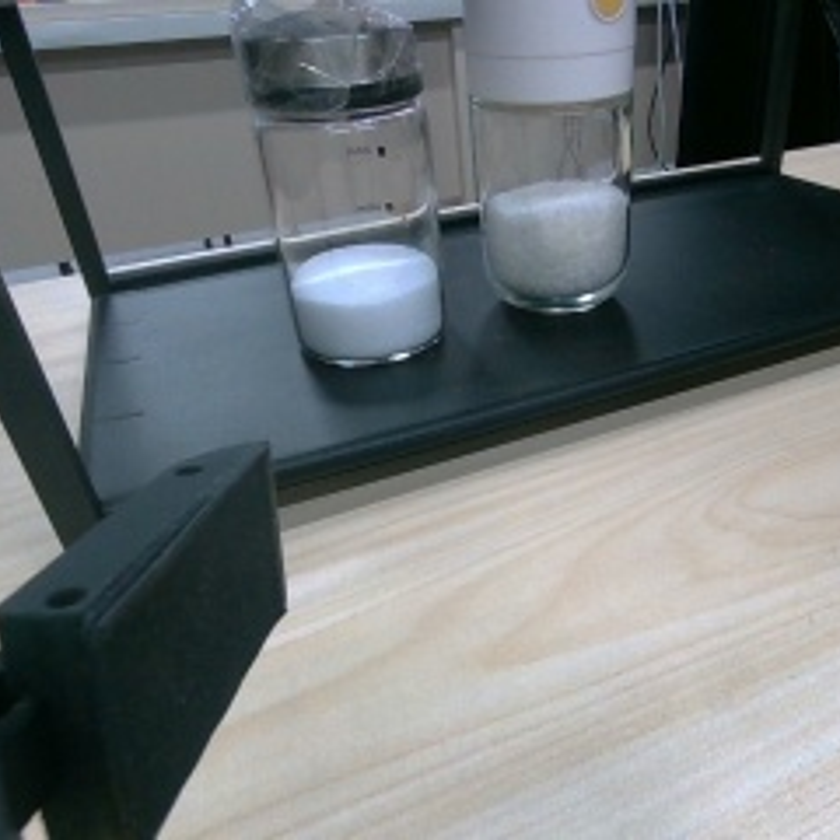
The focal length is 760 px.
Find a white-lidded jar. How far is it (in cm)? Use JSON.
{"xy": [547, 50], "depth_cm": 24.4}
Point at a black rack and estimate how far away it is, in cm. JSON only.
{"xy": [778, 267], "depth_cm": 34.0}
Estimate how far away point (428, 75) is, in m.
1.553
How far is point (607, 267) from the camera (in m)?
0.296
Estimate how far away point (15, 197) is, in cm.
136.2
